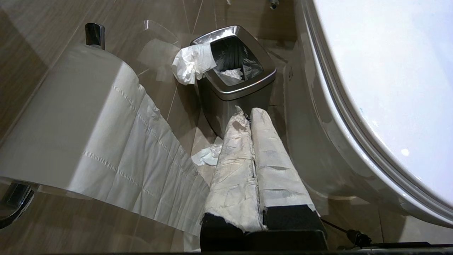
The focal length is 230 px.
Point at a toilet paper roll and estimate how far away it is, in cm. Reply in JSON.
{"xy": [92, 145], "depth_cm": 14.8}
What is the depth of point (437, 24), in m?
0.407
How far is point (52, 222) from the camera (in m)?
0.240
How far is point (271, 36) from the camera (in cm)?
102.5
